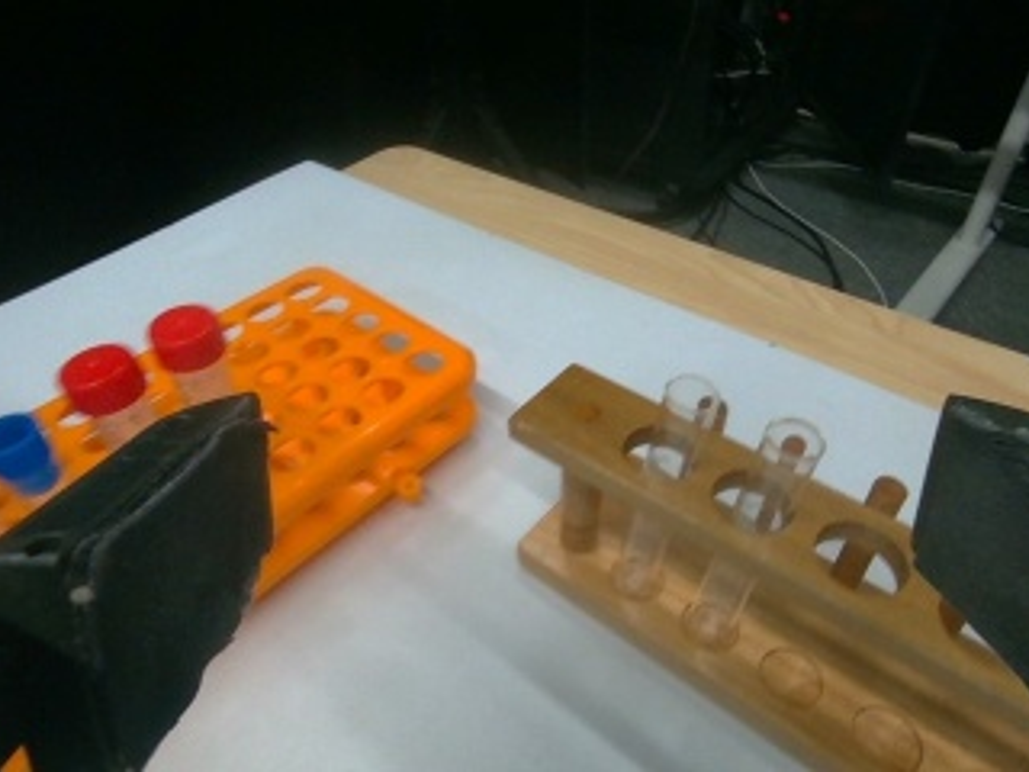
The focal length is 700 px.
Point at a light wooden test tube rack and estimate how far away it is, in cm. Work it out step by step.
Location: (850, 670)
Edge pixels: (727, 703), (885, 476)
Apparent size = √((885 − 727)² + (703 − 476)²) = 277 px
Physical size ≈ 8.9 cm
Depth = focal length × physical size / apparent size = 700 × 8.9 / 277 = 22.5 cm
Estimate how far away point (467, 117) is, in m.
1.543
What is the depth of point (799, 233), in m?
1.641
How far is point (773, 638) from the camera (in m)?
0.237
